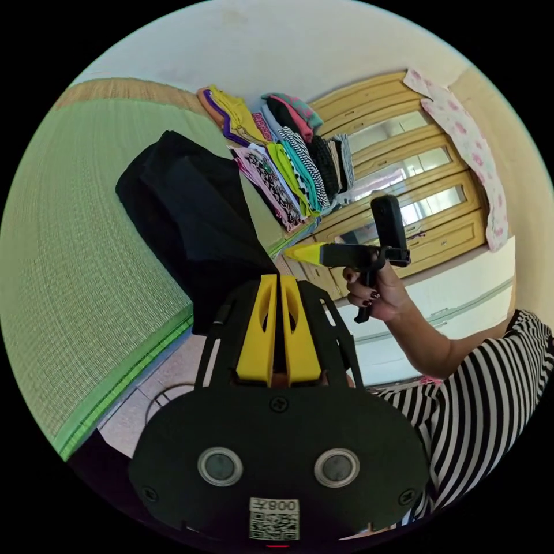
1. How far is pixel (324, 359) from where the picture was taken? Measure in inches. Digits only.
2.6
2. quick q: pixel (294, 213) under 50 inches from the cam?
Yes.
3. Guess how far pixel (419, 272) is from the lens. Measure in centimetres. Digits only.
138.2
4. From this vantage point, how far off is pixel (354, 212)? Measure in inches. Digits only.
54.8
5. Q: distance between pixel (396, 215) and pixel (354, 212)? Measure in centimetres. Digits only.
144.5
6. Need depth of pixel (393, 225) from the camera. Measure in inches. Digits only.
7.7
